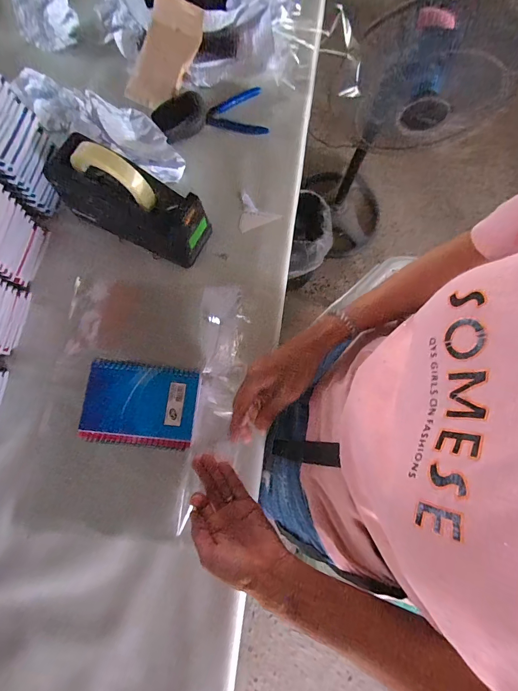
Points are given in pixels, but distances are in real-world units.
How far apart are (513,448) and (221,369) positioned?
355mm

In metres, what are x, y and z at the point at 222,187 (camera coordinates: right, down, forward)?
(-0.056, -0.243, 0.534)

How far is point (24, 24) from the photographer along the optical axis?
0.539 metres

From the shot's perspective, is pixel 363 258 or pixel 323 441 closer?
pixel 323 441

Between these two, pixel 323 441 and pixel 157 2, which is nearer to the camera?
pixel 323 441

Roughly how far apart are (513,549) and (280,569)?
232 mm

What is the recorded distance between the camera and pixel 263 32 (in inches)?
22.16

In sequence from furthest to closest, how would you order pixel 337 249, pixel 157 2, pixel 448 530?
pixel 337 249 > pixel 157 2 > pixel 448 530

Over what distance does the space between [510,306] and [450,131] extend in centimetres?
83.5

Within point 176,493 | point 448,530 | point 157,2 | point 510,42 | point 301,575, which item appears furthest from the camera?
point 510,42

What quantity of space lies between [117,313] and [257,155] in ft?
1.080

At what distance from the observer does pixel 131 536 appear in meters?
0.432

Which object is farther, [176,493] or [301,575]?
[176,493]

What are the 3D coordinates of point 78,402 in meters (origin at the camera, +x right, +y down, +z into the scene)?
(-0.246, 0.078, 0.469)

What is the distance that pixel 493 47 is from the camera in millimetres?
618

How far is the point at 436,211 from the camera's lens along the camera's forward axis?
1393 millimetres

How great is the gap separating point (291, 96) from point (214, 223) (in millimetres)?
277

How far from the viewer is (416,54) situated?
64.4 cm

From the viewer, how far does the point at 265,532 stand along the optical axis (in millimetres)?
356

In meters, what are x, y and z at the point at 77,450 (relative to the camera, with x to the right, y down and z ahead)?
(-0.239, 0.138, 0.454)

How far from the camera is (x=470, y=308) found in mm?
218

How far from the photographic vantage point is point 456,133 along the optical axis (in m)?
0.827

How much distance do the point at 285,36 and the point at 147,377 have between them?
0.623 meters
